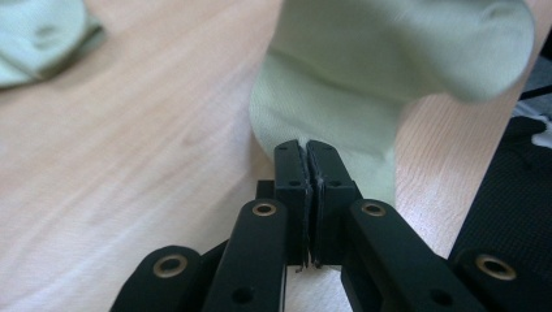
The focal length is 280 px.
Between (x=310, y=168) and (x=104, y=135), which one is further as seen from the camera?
(x=104, y=135)

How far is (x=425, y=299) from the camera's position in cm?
4.6

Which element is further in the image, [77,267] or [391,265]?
[77,267]

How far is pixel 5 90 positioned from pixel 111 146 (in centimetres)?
6.4

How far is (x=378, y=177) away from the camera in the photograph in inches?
4.98

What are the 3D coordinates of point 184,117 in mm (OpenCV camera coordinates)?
(-47, -20, 144)

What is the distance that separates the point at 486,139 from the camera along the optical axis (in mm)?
160

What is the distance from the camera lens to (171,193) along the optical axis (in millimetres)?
124

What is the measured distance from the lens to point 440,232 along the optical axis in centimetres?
13.1

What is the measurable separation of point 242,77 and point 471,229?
15.1 centimetres

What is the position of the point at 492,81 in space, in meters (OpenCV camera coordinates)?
(0.073, -0.025, 0.094)

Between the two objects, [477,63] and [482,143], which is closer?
[477,63]

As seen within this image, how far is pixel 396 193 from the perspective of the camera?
0.433ft

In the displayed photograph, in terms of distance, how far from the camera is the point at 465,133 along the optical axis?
16.0 centimetres

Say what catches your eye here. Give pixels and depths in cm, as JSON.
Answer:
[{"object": "pale green sock", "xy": [363, 78], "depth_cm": 14.4}]

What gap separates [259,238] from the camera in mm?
62

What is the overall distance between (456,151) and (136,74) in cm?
17.9

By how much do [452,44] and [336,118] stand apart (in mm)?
56
